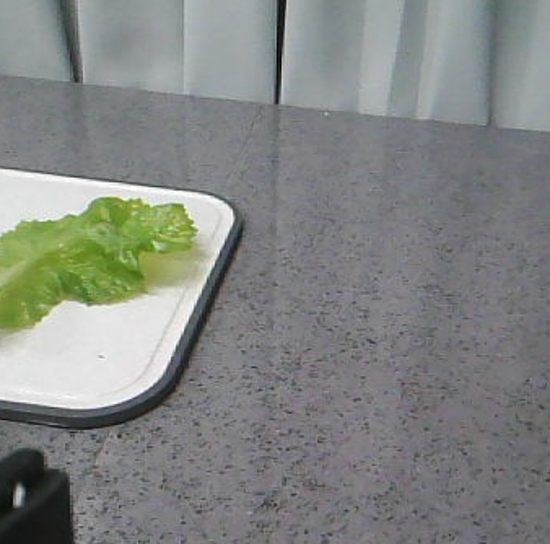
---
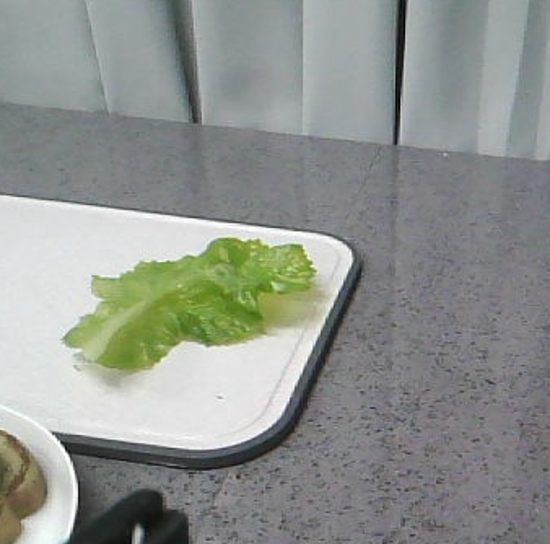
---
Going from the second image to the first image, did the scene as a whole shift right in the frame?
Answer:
No
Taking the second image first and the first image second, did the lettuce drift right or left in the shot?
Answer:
Left
